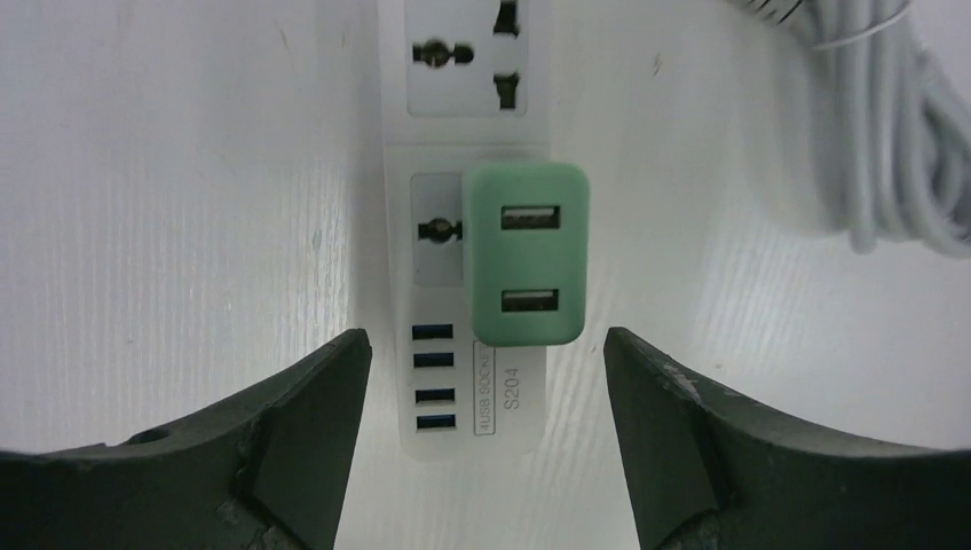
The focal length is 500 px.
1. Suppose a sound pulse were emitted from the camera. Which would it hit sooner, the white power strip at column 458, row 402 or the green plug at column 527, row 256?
the green plug
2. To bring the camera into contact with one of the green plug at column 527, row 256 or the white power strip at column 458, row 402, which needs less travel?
the green plug
